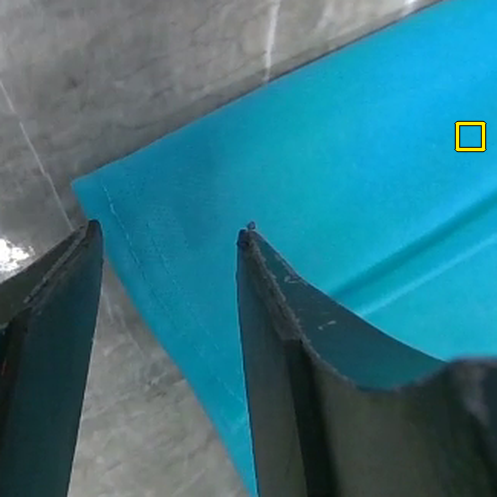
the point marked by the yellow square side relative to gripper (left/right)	Right
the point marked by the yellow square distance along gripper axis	6.1 centimeters
